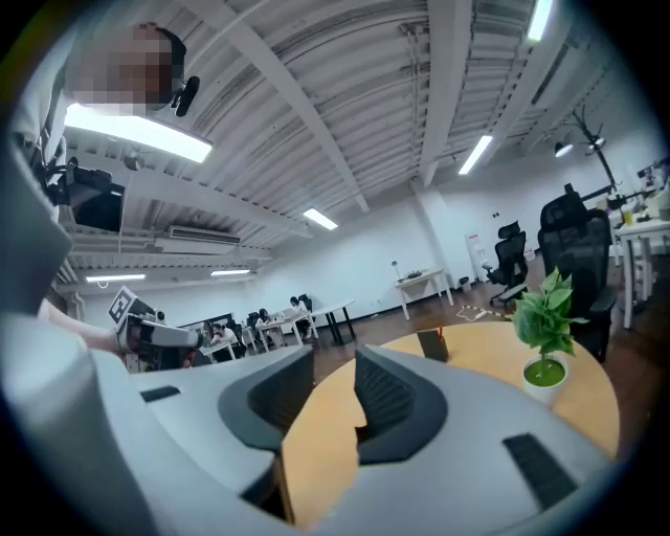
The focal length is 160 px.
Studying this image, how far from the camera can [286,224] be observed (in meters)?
3.501

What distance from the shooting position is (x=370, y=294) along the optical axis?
13.641 feet

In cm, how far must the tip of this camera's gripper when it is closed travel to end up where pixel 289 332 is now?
563.1

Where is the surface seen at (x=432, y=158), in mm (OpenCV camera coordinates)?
(1829, -1976, 2288)

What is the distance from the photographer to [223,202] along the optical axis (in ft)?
6.612

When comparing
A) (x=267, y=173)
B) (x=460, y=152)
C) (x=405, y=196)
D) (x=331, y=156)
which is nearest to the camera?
(x=331, y=156)

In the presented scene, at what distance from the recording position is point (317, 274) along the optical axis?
4674 millimetres

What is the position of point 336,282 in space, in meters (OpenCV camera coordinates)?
(0.088, 0.465, 4.476)

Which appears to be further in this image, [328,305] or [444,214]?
[328,305]

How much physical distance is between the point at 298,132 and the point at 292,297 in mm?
3681

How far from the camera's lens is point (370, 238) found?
411.7cm

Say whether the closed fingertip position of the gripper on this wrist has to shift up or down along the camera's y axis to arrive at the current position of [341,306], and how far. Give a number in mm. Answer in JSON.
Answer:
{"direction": "down", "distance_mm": 704}

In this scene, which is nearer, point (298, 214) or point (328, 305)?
point (298, 214)

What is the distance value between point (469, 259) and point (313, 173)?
12.968ft

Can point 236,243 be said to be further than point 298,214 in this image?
No

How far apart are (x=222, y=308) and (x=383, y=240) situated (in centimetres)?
576.4

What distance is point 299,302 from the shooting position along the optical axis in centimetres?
425.0

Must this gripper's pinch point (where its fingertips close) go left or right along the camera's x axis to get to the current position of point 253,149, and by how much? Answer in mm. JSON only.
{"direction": "left", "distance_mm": 978}

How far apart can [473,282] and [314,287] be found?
4311 mm

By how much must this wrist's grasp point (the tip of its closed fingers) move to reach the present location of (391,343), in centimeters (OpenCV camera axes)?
(34.3, 40.3, 73.0)

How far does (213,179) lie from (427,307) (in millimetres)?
4545

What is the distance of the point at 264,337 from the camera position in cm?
377.2

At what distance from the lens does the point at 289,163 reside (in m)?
2.056

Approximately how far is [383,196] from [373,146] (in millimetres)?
1881

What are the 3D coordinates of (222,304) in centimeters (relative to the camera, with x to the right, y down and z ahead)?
(-397.9, 137.3, 490.2)

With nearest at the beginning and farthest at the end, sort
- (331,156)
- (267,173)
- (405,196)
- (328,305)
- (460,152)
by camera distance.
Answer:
(331,156)
(267,173)
(460,152)
(405,196)
(328,305)

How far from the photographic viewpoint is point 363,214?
4142 millimetres
